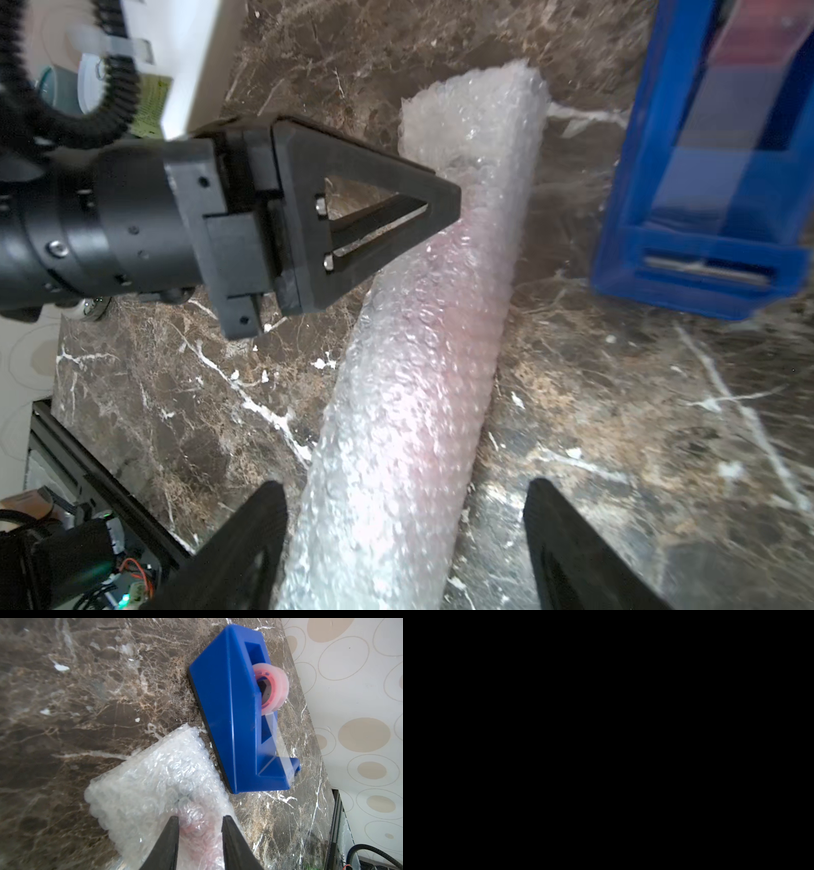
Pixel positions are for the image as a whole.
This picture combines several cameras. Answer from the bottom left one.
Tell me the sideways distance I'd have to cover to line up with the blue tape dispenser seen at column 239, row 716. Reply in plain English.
Seen from the wrist camera, the blue tape dispenser seen at column 239, row 716 is offset from the fingertips by 3.8 cm right.

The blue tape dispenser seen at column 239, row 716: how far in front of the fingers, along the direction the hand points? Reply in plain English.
The forward distance from the fingertips along the approach axis to the blue tape dispenser seen at column 239, row 716 is 6.9 cm.

